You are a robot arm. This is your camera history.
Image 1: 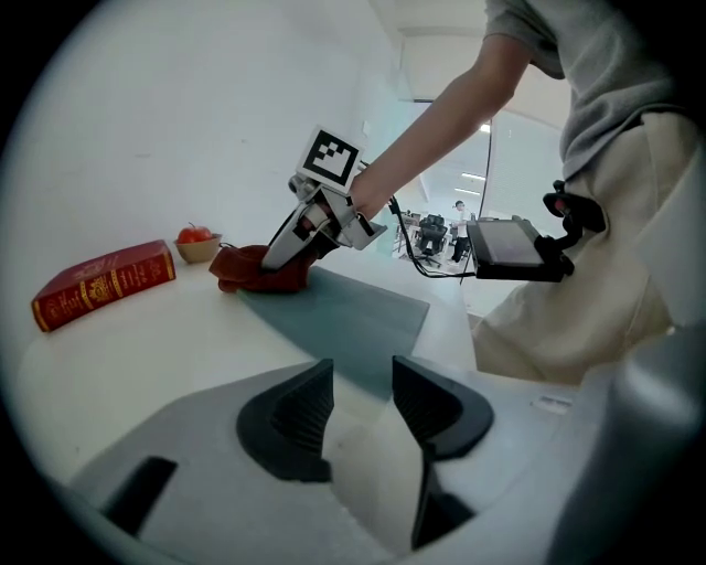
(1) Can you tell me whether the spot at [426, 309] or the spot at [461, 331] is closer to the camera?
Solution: the spot at [461, 331]
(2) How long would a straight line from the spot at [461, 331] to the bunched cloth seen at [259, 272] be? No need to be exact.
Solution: around 28 cm
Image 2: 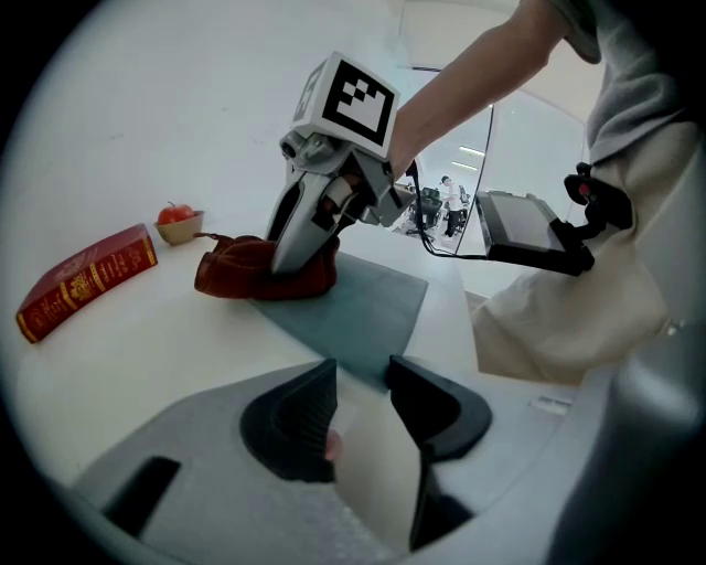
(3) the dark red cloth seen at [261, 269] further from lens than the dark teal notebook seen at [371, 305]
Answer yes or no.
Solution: no
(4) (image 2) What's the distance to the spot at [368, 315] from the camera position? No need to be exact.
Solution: around 16 cm
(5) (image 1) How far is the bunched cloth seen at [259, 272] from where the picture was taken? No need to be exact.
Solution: around 20 cm
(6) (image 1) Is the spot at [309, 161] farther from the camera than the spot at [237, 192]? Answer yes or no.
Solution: no
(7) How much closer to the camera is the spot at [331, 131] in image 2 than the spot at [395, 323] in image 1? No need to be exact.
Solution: 11 cm
